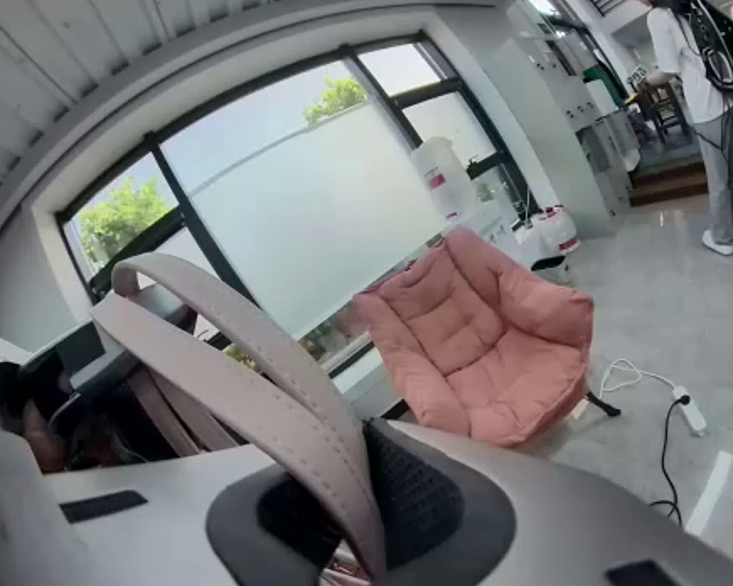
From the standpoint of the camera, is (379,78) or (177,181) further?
(379,78)

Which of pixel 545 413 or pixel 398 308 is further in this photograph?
pixel 398 308

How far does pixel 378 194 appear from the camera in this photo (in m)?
1.91

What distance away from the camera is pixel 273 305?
1.73 metres

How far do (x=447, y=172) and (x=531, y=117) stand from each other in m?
1.33

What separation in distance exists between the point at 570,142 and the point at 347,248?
6.785ft

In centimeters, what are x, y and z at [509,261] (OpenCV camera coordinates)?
(58.1, -12.8, 95.3)

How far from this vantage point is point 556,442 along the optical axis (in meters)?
0.85

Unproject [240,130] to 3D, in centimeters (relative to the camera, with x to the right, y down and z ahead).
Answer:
(-94.2, -121.3, 160.8)

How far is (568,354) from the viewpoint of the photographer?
0.65m

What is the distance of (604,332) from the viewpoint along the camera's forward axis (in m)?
1.09

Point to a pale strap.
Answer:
(241,394)

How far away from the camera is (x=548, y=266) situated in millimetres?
1716

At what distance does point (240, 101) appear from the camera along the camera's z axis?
159.5 centimetres

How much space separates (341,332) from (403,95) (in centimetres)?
208.4

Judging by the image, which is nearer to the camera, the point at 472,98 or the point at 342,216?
the point at 342,216

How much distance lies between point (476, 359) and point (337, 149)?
1.74m

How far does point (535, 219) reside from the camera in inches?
80.55
